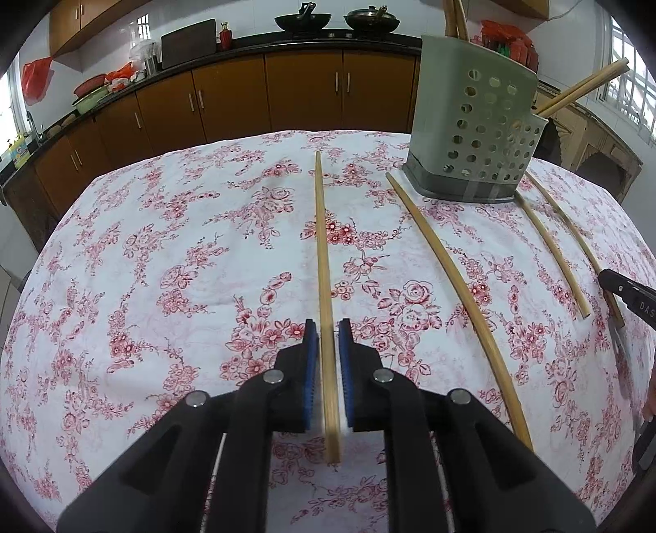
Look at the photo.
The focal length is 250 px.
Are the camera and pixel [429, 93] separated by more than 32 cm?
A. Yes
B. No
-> B
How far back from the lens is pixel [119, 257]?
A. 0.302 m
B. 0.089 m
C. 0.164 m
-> C
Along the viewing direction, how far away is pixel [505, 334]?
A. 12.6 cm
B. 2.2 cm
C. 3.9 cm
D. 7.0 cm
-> A
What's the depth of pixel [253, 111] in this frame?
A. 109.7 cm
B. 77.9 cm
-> A
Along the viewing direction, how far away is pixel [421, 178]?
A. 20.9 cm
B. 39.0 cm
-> A
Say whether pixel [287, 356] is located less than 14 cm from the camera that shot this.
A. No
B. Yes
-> B
